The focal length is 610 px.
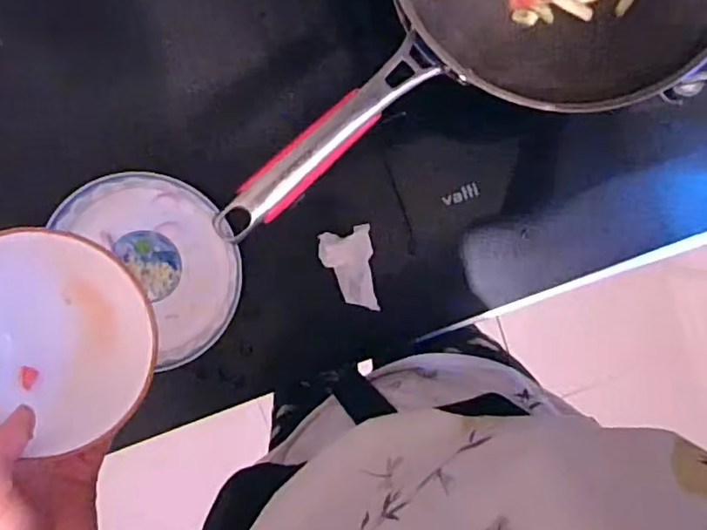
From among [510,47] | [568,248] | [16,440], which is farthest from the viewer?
[568,248]

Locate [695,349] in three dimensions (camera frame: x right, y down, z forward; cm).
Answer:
(87.7, 21.6, 157.0)

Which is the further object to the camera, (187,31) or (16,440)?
(187,31)

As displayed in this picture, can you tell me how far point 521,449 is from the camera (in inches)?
13.47

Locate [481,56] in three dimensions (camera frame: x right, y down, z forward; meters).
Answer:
(0.132, -0.217, 0.635)

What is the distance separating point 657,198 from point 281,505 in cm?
53.6

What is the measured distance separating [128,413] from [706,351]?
1.570 metres

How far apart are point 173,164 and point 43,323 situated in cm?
48.3

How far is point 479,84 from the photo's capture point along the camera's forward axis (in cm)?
53.5

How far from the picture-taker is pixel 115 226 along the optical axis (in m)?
0.643

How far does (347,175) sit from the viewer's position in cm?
84.2

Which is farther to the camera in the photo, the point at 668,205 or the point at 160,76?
the point at 160,76

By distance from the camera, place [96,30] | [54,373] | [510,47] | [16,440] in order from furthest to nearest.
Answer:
[96,30]
[510,47]
[54,373]
[16,440]

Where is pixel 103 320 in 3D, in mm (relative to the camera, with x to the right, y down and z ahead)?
(-184, 41, 449)

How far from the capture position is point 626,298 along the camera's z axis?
129.2cm

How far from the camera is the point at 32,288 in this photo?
428 mm

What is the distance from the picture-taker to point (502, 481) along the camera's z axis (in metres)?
0.326

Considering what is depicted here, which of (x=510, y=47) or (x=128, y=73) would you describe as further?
(x=128, y=73)

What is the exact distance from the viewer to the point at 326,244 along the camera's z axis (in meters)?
0.657

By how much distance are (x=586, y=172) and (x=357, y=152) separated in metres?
0.309

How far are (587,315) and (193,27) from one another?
1.004m

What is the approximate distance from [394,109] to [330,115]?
0.353m

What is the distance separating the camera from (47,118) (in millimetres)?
822
